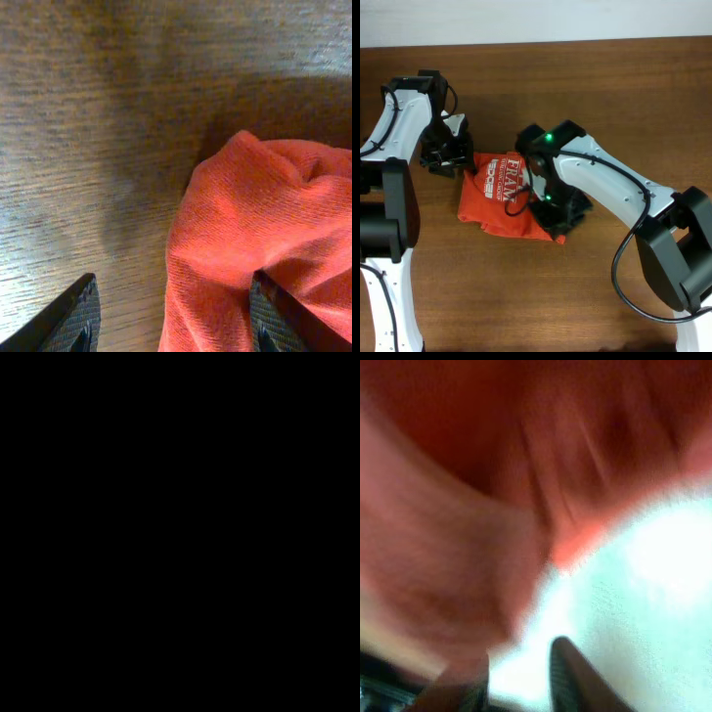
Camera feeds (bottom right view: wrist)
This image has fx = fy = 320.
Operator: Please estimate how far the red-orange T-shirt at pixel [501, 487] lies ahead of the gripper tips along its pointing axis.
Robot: 5.7 cm more.
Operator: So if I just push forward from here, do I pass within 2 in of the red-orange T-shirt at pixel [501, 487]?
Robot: yes
